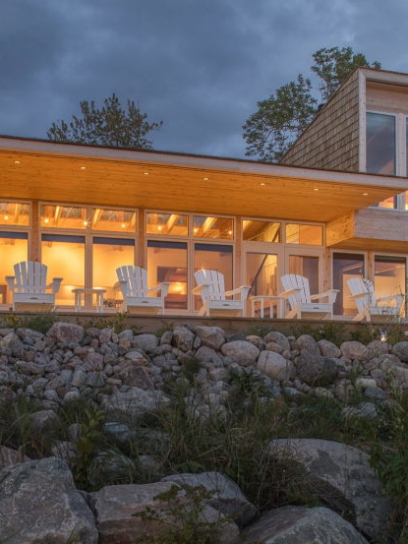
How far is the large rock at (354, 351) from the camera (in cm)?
539.5
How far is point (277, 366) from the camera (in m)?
4.87
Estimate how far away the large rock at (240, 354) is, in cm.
501.2
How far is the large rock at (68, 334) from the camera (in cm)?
493.8
